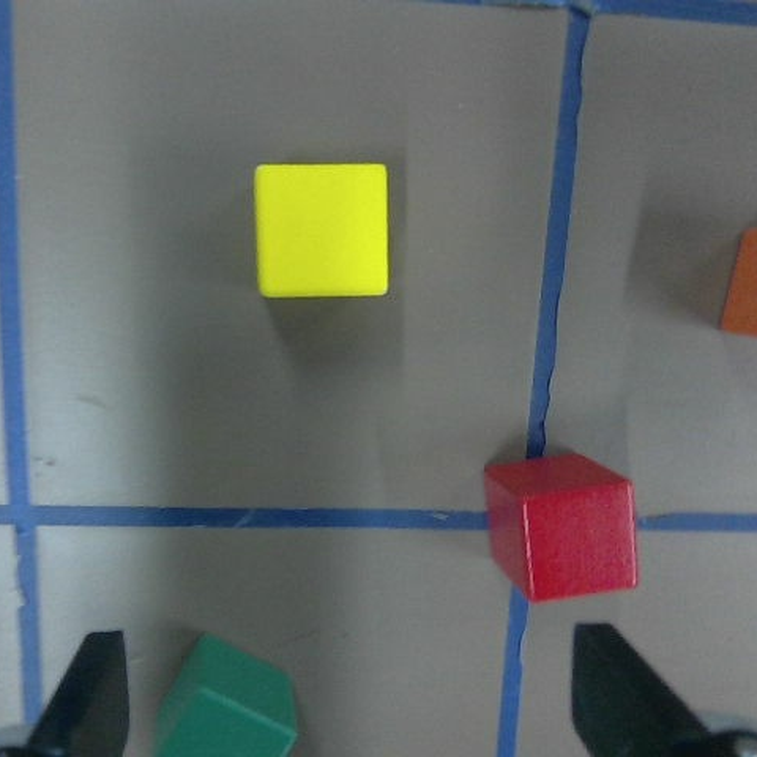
<question>How far does the arm still need to advance before the fingertips are even with the red block at pixel column 560, row 511? Answer in a sentence.</question>
<answer>In the pointing direction, the distance still to close between the jaws and the red block at pixel column 560, row 511 is 16.8 centimetres.</answer>
<question>Which way to the red block at pixel column 560, row 511 from the tool tip, left or right? Answer in a sentence.</question>
<answer>With the gripper as reference, the red block at pixel column 560, row 511 sits to the right.</answer>
